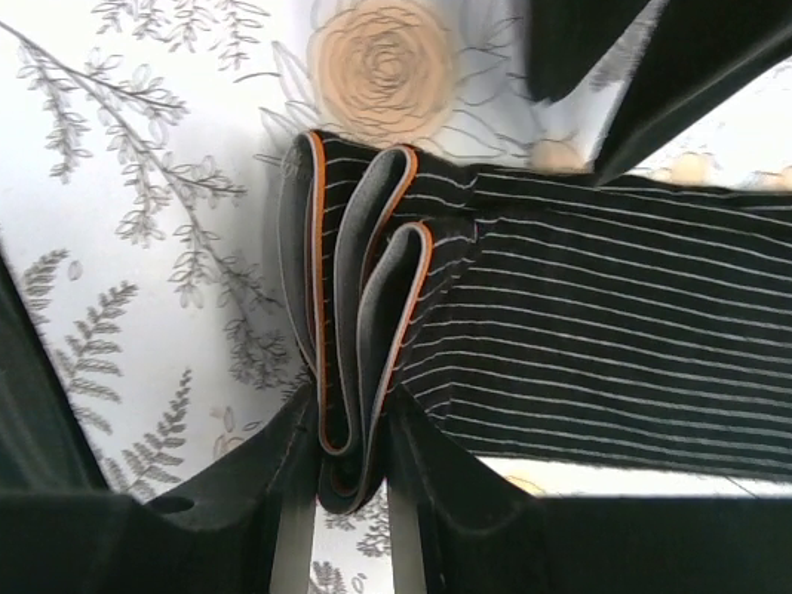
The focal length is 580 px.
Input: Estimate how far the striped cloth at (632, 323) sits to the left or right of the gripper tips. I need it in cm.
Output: right 8.5 cm
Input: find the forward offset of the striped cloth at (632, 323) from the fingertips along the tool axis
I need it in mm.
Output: roughly 32 mm
